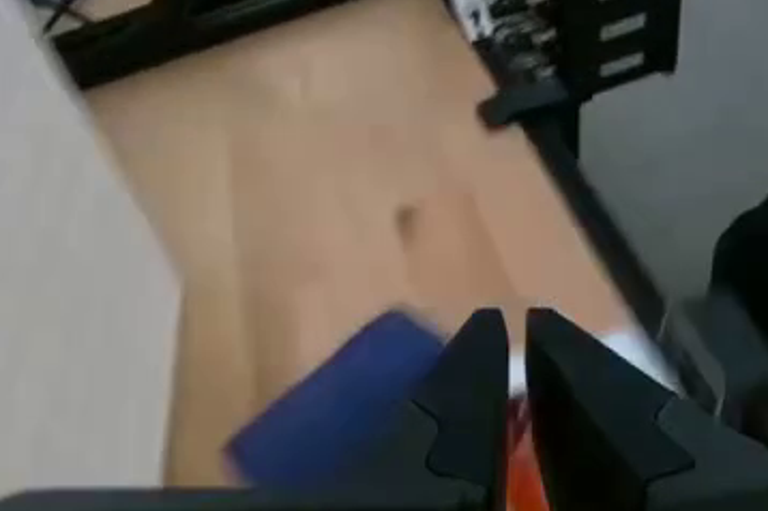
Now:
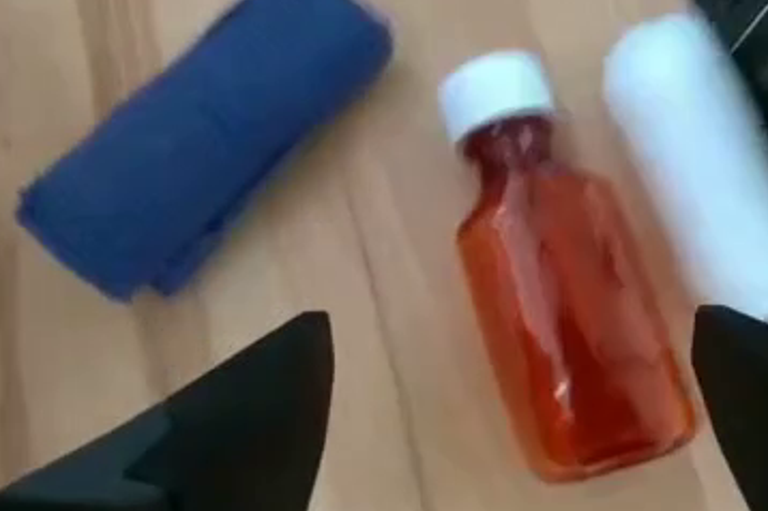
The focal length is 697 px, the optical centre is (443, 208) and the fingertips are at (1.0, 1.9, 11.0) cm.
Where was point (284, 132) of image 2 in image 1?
[389, 398]
